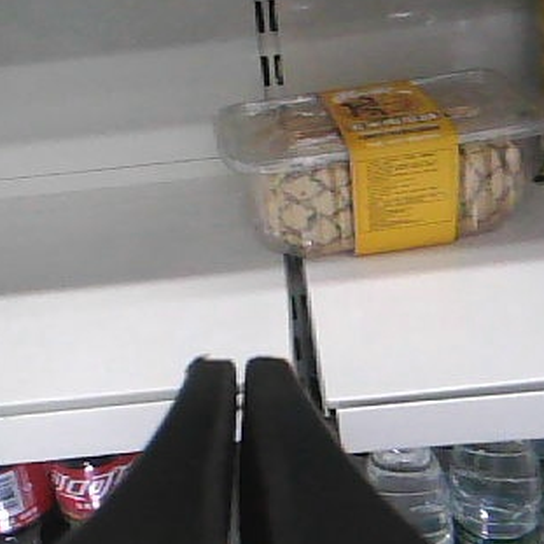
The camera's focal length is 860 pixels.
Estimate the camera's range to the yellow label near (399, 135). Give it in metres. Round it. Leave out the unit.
0.59
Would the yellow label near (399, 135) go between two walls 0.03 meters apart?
no
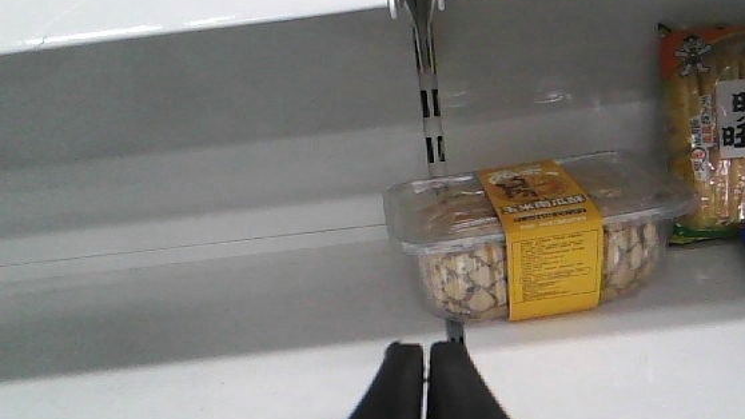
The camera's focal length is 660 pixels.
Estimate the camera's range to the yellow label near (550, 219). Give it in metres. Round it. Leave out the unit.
0.49
